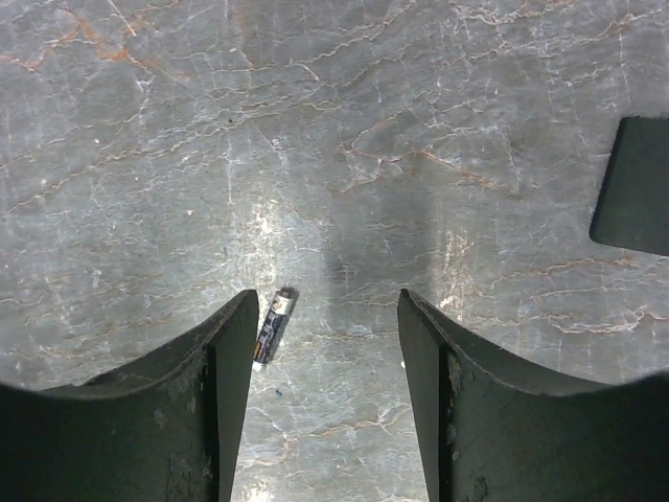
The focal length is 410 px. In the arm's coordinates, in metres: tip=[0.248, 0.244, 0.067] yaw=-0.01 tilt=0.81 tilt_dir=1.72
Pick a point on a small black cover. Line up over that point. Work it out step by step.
Small black cover: pixel (630, 219)
Spot straight below the gripper: (344, 278)
Gap right in the picture ≈ 0.129 m
Gap up in the picture ≈ 0.029 m
Picture right, in the arm's axes = (cos(yaw), sin(yaw)) = (cos(-0.01), sin(-0.01)) = (1.000, -0.010)
Picture up, in the arm's axes = (-sin(yaw), cos(yaw)) = (0.010, 1.000)
Move = gap right × picture right + gap up × picture up = 0.129 × (1.000, -0.010) + 0.029 × (0.010, 1.000) = (0.129, 0.028) m
Target = tip + move = (0.248, 0.244) + (0.129, 0.028) = (0.377, 0.272) m
Length of the move = √(0.129² + 0.028²) = 0.132 m
Lined up to begin with (within 0.02 m)? 0.132 ≥ 0.02, so no
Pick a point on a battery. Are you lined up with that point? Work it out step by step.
Battery: pixel (284, 298)
Spot straight below the gripper: (344, 278)
Gap right in the picture ≈ -0.031 m
Gap up in the picture ≈ -0.010 m
Picture right, in the arm's axes = (cos(yaw), sin(yaw)) = (cos(-0.01), sin(-0.01)) = (1.000, -0.010)
Picture up, in the arm's axes = (-sin(yaw), cos(yaw)) = (0.010, 1.000)
Move = gap right × picture right + gap up × picture up = -0.031 × (1.000, -0.010) + (-0.010) × (0.010, 1.000) = (-0.031, -0.010) m
Target = tip + move = (0.248, 0.244) + (-0.031, -0.010) = (0.217, 0.234) m
Length of the move = √((-0.031)² + (-0.010)²) = 0.033 m
Lined up (within 0.02 m)? 0.033 ≥ 0.02, so no
